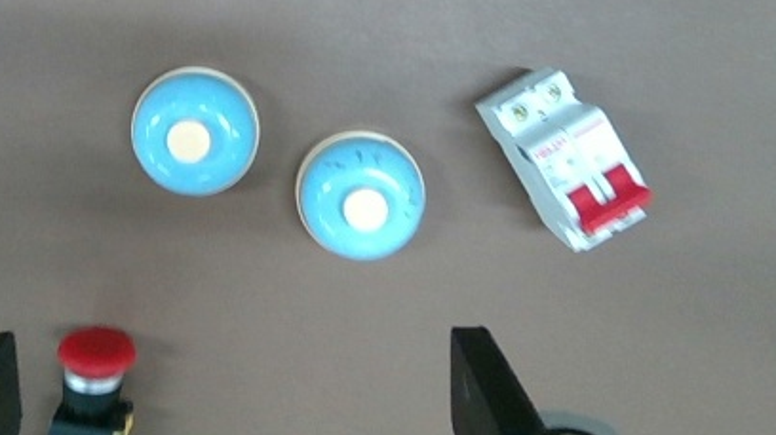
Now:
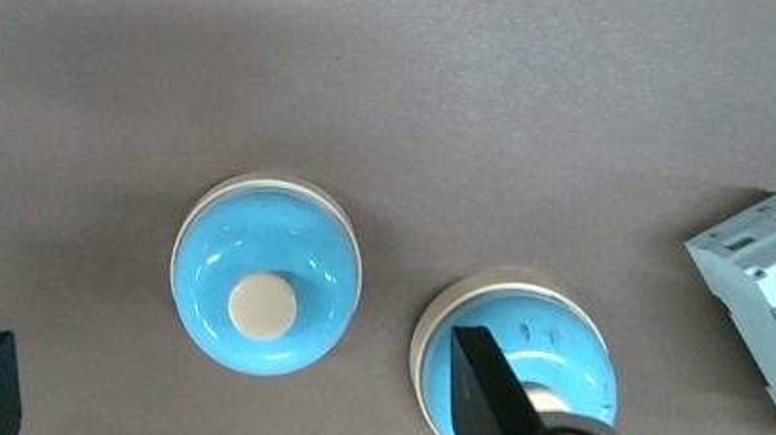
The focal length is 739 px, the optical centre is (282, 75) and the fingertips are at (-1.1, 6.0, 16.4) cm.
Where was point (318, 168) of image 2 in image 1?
[229, 64]
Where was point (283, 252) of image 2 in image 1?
[202, 109]
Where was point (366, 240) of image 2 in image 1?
[263, 110]
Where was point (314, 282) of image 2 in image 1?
[224, 128]
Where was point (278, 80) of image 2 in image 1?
[201, 4]
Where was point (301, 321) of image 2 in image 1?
[215, 150]
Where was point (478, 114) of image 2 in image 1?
[336, 24]
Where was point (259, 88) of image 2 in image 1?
[188, 11]
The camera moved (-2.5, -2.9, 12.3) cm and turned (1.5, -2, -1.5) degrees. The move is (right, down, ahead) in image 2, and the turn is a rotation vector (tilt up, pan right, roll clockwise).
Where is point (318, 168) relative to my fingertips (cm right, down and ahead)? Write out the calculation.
Same point in image 1: (229, 64)
Lens distortion: small
With the camera's turn undone = (229, 64) rotated by (-1.5, 2, 1.5) degrees = (255, 82)
Shift in y = 82 − 168 = -86 px
Pixels from centre = 82 − 75 = 7 px
Depth = (focal length × move down − pixels from centre × move ahead) ÷ shift = (739 × (-2.9) − 7 × 12.3) ÷ (-86) = (-2143.1 − 86.1) ÷ (-86) = -2229.2 ÷ (-86) = 25.9 cm
Right of the camera = (x − centre x) × depth ÷ focal length = (318 − 282) × 25.9 ÷ 739 = 1.3 cm
Down from the camera = (y − centre y) × depth ÷ focal length = (168 − 75) × 25.9 ÷ 739 = 3.3 cm
From the fingertips = (right, down, depth) − fingertips = (1.3, 3.3, 25.9) − (-1.1, 6.0, 16.4) = (2.4, -2.7, 9.5) cm
Would the fingertips close on that exact spot? no
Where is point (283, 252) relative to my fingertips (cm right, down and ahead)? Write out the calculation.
Same point in image 1: (202, 109)
Lens distortion: small
With the camera's turn undone = (202, 109) rotated by (-1.5, 2, 1.5) degrees = (227, 127)
Shift in y = 127 − 252 = -125 px
Pixels from centre = 127 − 75 = 52 px
Depth = (focal length × move down − pixels from centre × move ahead) ÷ shift = (739 × (-2.9) − 52 × 12.3) ÷ (-125) = (-2143.1 − 639.6) ÷ (-125) = -2782.7 ÷ (-125) = 22.3 cm
Right of the camera = (x − centre x) × depth ÷ focal length = (283 − 282) × 22.3 ÷ 739 = 0.0 cm
Down from the camera = (y − centre y) × depth ÷ focal length = (252 − 75) × 22.3 ÷ 739 = 5.3 cm
From the fingertips = (right, down, depth) − fingertips = (0.0, 5.3, 22.3) − (-1.1, 6.0, 16.4) = (1.1, -0.7, 5.9) cm
Would the fingertips close on that exact spot? no
